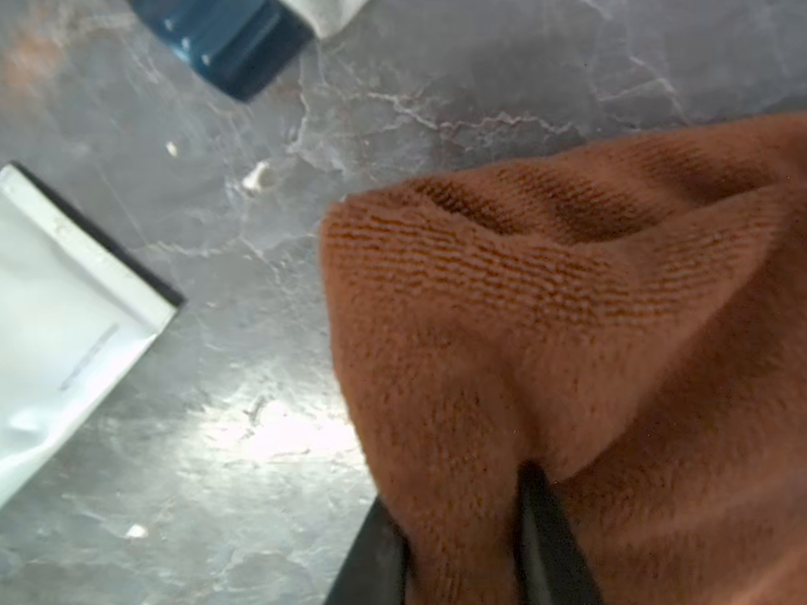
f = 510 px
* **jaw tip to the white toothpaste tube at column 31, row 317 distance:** 11.5 centimeters
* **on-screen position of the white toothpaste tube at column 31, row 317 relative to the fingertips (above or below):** above
